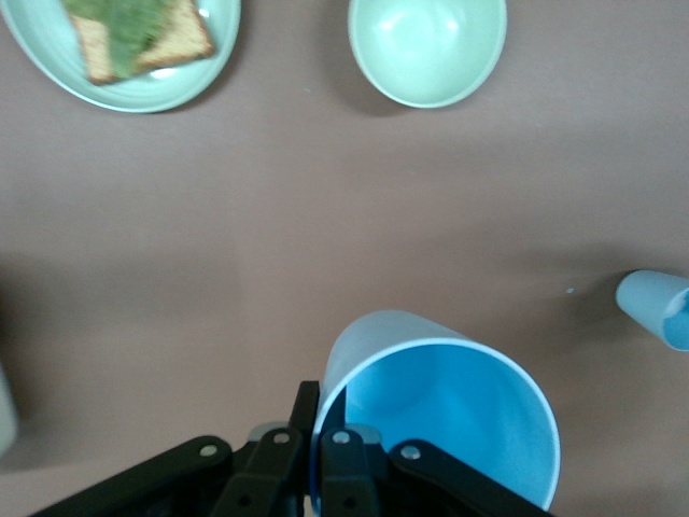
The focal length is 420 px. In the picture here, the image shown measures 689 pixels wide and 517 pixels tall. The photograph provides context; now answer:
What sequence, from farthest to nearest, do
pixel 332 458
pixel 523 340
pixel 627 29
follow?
pixel 523 340 → pixel 627 29 → pixel 332 458

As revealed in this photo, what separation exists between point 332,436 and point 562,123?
44.7cm

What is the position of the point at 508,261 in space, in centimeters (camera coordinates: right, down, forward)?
(18.7, -0.2, 48.4)

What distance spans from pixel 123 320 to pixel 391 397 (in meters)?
0.374

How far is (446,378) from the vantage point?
7.89 inches

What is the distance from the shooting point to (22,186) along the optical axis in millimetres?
416

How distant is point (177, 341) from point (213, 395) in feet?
0.266

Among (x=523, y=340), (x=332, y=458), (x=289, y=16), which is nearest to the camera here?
(x=332, y=458)

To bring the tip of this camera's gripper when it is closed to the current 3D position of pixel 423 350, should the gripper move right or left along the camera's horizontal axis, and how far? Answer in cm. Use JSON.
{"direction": "right", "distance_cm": 4.9}

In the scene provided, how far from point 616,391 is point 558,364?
0.100 metres

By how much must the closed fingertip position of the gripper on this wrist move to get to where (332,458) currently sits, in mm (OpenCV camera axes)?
(6, -12, -57)

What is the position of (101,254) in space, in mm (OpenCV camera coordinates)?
(-263, -9, 442)

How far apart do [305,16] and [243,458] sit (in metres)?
0.402

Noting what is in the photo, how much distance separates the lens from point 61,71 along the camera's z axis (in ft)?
1.236

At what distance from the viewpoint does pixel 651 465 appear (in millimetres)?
596

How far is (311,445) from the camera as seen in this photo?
0.423 ft

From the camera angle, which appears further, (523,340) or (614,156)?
(523,340)

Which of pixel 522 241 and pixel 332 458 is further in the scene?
pixel 522 241

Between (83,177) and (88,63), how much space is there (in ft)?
0.361

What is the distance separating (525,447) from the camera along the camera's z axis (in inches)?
5.76

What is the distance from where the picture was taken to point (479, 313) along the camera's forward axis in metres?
0.500

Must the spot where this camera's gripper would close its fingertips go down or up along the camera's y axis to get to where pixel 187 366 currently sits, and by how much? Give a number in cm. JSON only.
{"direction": "down", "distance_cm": 5.9}

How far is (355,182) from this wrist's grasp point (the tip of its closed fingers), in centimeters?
31.6

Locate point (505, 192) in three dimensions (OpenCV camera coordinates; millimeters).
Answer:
(174, -78, 460)

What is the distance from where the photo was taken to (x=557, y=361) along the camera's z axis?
0.529m

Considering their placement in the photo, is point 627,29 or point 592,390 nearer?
point 627,29

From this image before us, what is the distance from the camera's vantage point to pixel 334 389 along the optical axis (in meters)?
0.126
